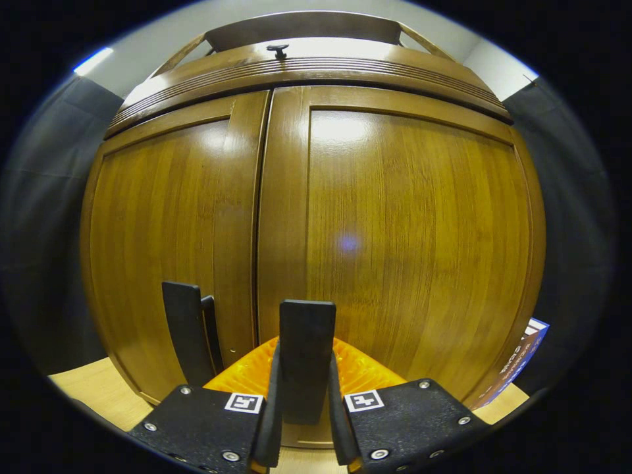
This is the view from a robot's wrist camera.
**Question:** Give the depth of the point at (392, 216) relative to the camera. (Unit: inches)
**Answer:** roughly 5.6 inches

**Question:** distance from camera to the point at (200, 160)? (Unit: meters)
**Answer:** roughly 0.153 meters

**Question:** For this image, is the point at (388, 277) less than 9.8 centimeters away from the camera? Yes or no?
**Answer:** no

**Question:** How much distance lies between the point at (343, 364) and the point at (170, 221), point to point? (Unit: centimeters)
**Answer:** roughly 18.4 centimeters

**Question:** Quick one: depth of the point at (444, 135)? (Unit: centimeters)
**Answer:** roughly 13.7 centimeters

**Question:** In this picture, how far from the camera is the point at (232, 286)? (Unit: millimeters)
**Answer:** roughly 149 millimeters

